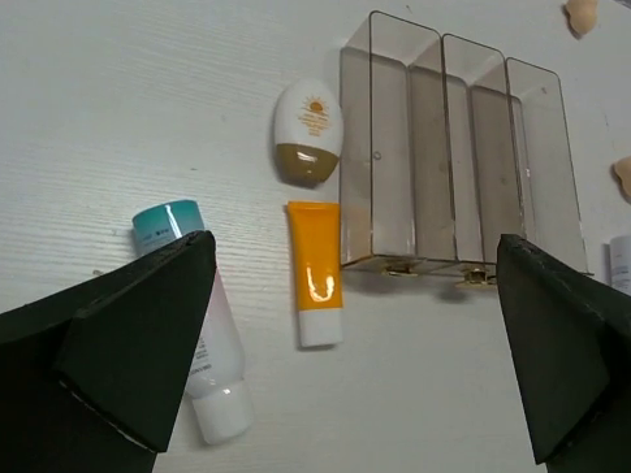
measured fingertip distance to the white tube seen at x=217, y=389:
23 cm.
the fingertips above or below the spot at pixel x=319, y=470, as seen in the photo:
Above.
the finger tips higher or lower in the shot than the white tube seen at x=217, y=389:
Higher.
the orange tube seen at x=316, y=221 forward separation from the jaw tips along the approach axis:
16 cm.
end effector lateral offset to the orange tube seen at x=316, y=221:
4 cm left.
